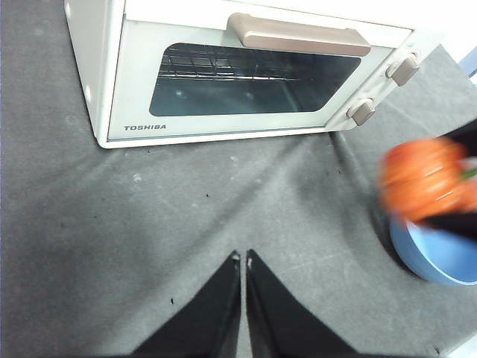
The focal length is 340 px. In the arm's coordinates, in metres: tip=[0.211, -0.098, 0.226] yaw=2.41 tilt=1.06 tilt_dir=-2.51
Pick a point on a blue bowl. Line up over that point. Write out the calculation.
Blue bowl: pixel (441, 256)
Spot straight below the gripper: (159, 355)
Gap right in the picture ~ 0.365 m
Gap up in the picture ~ 0.146 m
Picture right, in the arm's axes = (cos(yaw), sin(yaw)) = (cos(2.41), sin(2.41)) = (-0.744, 0.668)
Picture up, in the arm's axes = (-sin(yaw), cos(yaw)) = (-0.668, -0.744)
Move = gap right * picture right + gap up * picture up = 0.365 * (-0.744, 0.668) + 0.146 * (-0.668, -0.744) = (-0.369, 0.135) m
New position = tip + move = (0.211, -0.098) + (-0.369, 0.135) = (-0.158, 0.037) m
Length of the move = sqrt((-0.369)**2 + 0.135**2) = 0.393 m
Already lined up (within 0.02 m)? 0.393 >= 0.02, so no
